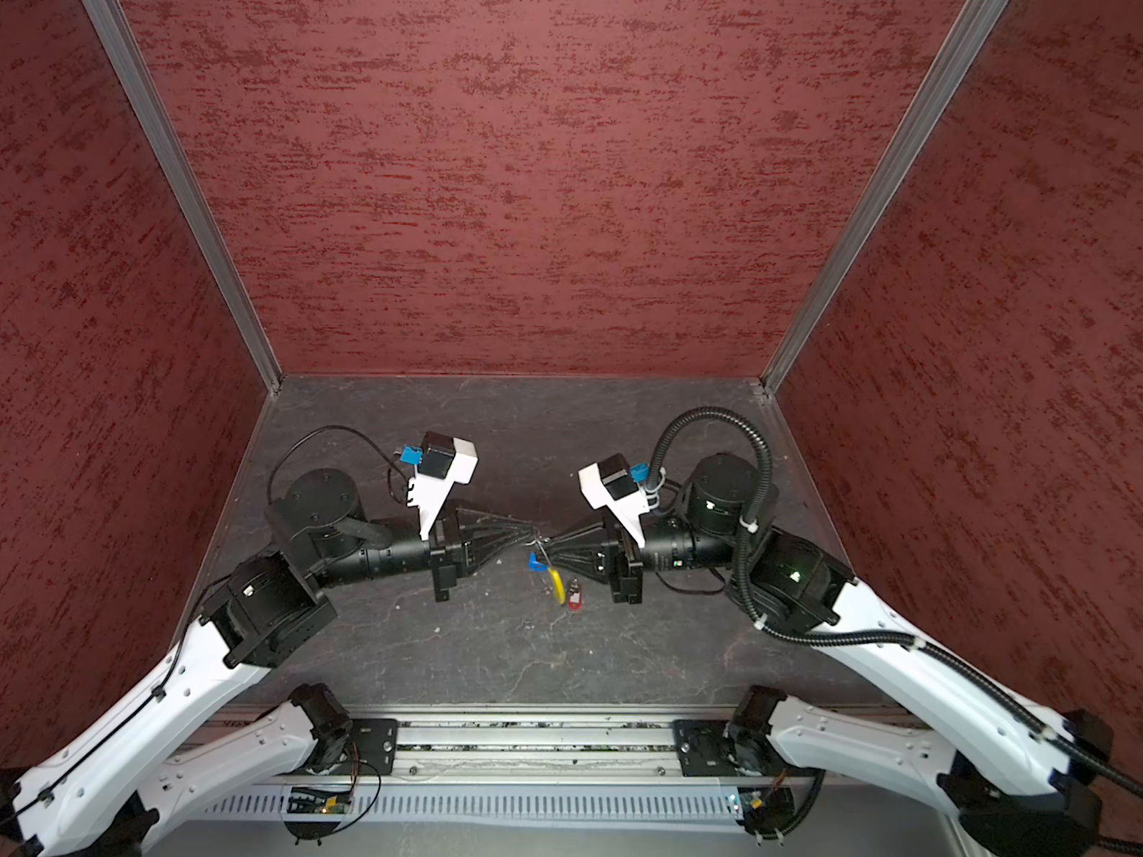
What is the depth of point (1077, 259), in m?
0.612
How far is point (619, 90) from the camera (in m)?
0.792
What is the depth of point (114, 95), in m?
0.765
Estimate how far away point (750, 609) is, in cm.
46.5
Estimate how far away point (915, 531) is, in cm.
84.3
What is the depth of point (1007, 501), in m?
0.694
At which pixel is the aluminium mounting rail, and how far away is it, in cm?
(431, 749), 76.7 cm
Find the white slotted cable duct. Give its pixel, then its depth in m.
(371, 806), 0.698 m
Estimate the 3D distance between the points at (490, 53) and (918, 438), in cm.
89.6
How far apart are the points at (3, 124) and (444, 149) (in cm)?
55.4
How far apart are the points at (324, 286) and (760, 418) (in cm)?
99.6
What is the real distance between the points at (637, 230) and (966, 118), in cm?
48.2
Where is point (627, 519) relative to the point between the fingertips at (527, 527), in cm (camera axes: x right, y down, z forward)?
9.4, -1.2, -2.3
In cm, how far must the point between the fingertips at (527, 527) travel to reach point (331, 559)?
18.7
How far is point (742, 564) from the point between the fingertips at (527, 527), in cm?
20.4
